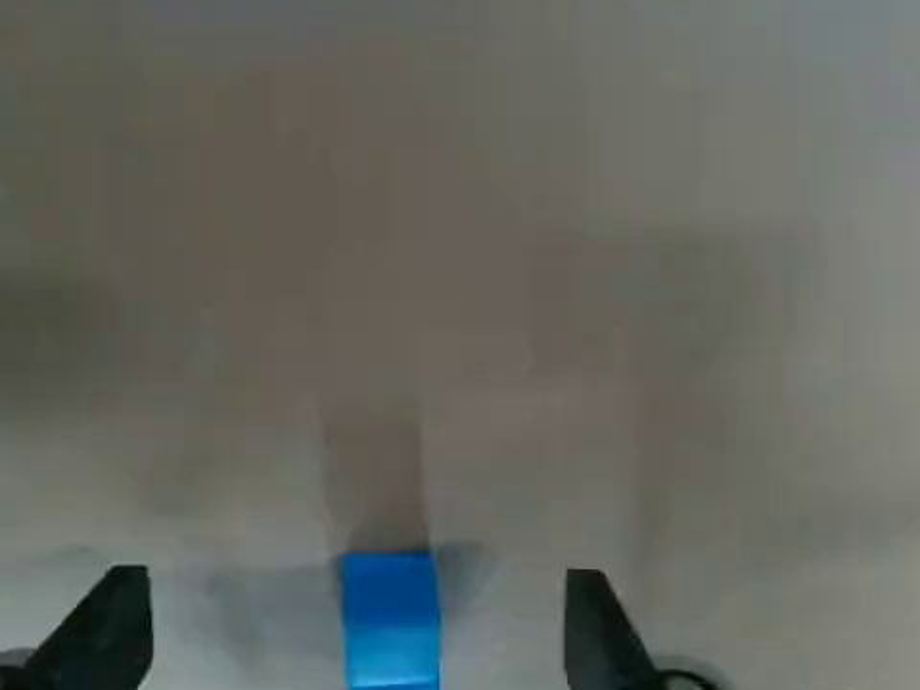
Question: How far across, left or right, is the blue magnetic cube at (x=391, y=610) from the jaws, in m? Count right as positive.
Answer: 0.006

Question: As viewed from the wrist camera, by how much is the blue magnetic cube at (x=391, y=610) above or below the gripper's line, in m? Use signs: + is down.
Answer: 0.004

